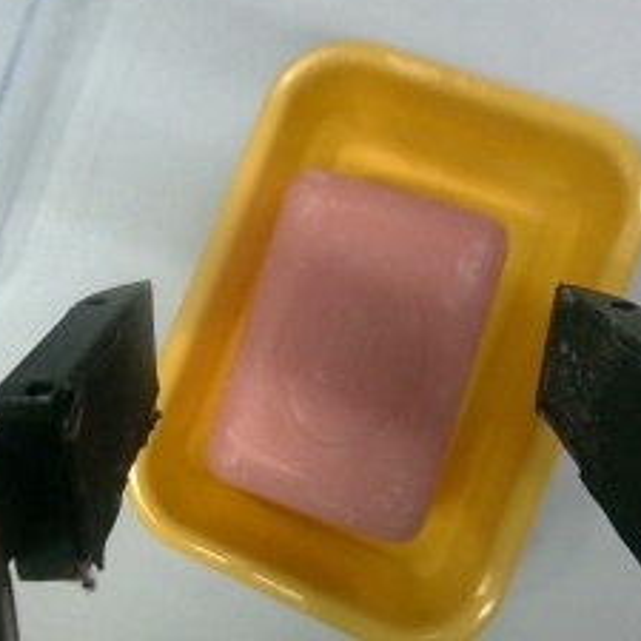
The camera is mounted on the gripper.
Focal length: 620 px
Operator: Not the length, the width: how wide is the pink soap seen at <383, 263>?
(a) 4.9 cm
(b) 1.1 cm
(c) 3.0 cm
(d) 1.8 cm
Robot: (a)
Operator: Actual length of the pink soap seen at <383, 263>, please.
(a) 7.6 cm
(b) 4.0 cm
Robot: (a)
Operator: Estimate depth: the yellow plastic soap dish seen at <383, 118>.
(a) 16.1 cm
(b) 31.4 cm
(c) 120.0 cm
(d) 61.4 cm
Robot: (a)
